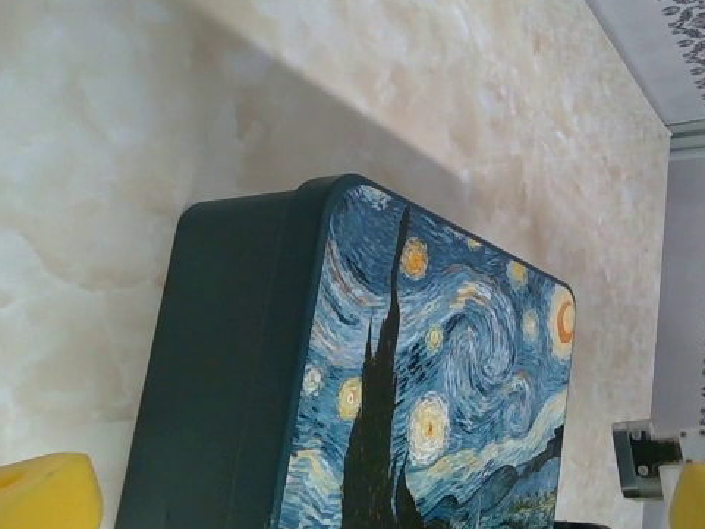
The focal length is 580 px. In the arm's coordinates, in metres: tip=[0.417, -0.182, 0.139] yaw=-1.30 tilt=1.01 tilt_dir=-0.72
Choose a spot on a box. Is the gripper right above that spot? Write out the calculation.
Box: pixel (406, 405)
Spot straight below the gripper: (55, 400)
Error right in the image ≈ 0.069 m
Error up in the image ≈ -0.002 m
Image right, in the arm's axes = (cos(yaw), sin(yaw)) = (cos(-1.30), sin(-1.30)) = (0.267, -0.964)
Image up, in the arm's axes = (-sin(yaw), cos(yaw)) = (0.964, 0.267)
Move = error right · image right + error up · image up = 0.069 · (0.267, -0.964) + (-0.002) · (0.964, 0.267) = (0.016, -0.067) m
New position = tip + move = (0.417, -0.182) + (0.016, -0.067) = (0.433, -0.249) m
Distance to move = √(0.016² + (-0.067)²) = 0.069 m
Lined up (within 0.02 m)? 0.069 ≥ 0.02, so no
